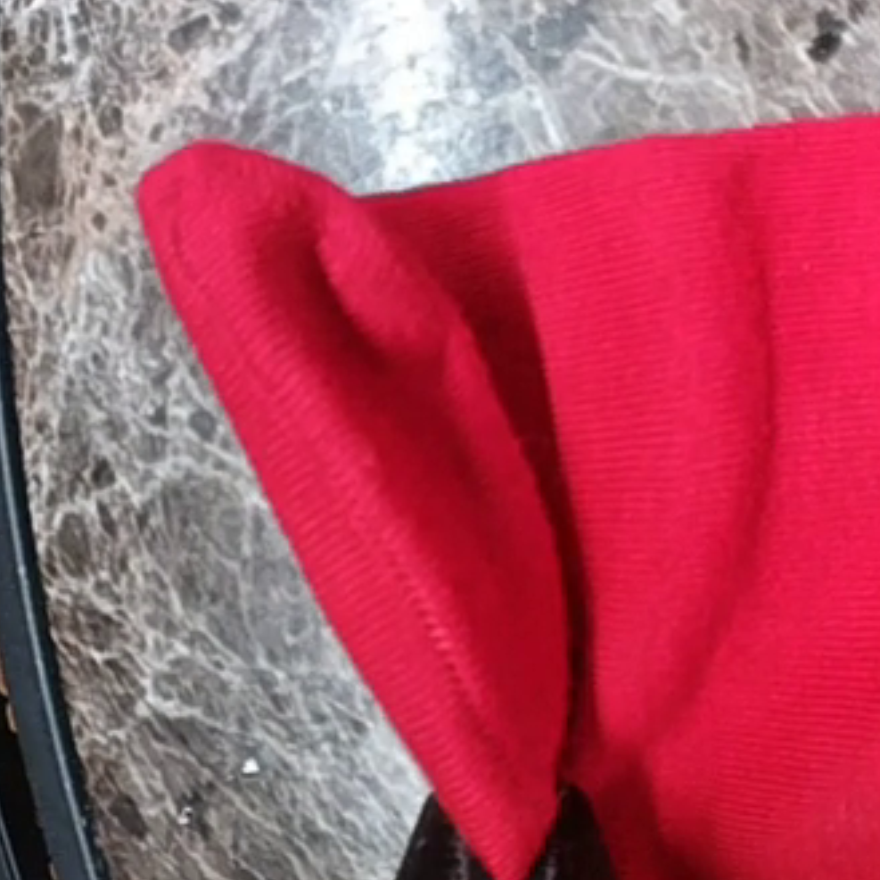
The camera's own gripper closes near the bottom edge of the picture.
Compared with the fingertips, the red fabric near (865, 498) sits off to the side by 29 millimetres right.
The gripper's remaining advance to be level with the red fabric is 11 millimetres.
